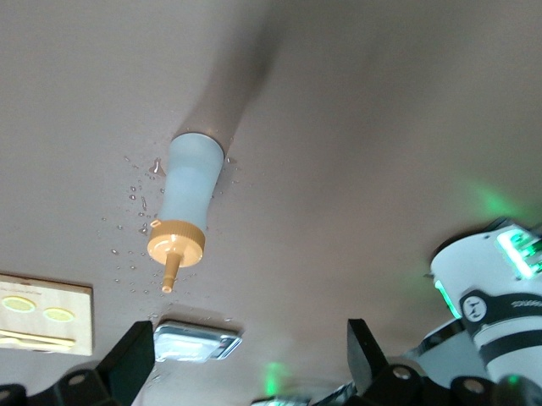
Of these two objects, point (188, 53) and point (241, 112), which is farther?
point (241, 112)

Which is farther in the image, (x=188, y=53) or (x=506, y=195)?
(x=506, y=195)

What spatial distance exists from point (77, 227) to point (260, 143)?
1.112 feet

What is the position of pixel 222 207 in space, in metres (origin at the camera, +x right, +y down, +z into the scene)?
(-0.077, 0.005, 0.502)

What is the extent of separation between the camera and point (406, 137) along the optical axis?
419 mm

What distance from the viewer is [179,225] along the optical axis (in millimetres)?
309

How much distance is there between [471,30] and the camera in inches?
12.93

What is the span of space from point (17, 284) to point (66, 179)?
1.005 feet

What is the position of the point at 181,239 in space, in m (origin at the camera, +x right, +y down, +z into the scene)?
(-0.084, 0.033, 0.303)

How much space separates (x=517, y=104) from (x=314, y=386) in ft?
3.608

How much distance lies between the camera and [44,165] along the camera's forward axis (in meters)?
0.435

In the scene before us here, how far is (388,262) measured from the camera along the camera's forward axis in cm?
61.8

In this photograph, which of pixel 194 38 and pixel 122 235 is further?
pixel 122 235

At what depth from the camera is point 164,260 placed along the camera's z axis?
0.317 metres

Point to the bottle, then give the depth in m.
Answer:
(188, 203), 0.334 m

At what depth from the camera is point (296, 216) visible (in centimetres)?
52.1

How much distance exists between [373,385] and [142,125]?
38.3 cm

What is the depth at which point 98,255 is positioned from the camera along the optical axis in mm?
578
